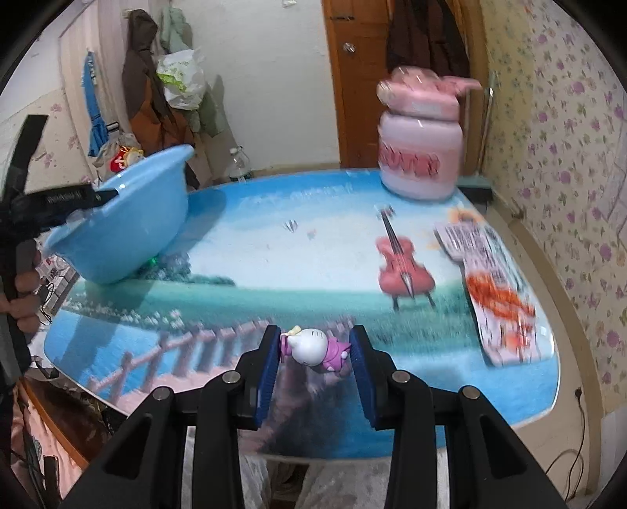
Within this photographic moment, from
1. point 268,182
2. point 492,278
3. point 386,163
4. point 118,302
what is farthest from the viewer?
point 268,182

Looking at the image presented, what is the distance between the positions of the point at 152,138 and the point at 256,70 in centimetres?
81.9

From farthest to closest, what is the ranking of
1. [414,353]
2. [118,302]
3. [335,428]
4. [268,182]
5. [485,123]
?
1. [485,123]
2. [268,182]
3. [118,302]
4. [414,353]
5. [335,428]

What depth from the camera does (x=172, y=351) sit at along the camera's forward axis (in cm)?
15.3

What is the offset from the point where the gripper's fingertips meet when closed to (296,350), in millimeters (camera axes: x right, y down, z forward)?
(-9, 1, -22)

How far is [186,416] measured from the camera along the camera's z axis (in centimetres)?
6.1

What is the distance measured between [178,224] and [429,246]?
0.919 ft

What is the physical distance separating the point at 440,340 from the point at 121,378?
24.7cm

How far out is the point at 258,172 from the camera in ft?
5.440

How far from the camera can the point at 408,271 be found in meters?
0.188

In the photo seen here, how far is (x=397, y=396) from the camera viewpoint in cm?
7.0

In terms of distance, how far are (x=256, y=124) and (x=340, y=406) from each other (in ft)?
5.645

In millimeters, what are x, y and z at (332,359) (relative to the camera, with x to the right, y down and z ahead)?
(9, 43, 109)

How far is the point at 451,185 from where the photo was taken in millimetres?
246

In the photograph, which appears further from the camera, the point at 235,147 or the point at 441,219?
the point at 235,147

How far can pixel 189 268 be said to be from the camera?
224mm

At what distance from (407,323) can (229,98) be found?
1.741 m

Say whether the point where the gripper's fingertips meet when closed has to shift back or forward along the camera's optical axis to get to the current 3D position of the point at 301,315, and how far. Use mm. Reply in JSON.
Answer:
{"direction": "forward", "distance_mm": 40}

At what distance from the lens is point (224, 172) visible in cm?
167.3

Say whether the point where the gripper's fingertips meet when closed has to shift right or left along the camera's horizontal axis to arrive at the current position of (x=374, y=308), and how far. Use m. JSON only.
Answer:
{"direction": "right", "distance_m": 0.042}

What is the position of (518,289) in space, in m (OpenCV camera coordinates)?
(0.172, 0.017, 0.146)

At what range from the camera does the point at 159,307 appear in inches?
7.39

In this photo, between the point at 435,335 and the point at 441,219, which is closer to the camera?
the point at 435,335

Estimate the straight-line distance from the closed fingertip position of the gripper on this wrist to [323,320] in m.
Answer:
0.035

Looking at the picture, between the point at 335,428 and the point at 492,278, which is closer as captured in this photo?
the point at 335,428

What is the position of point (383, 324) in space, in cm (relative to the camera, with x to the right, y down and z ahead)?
(4.7, 3.8, 15.5)

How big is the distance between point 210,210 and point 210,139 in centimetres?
157.1
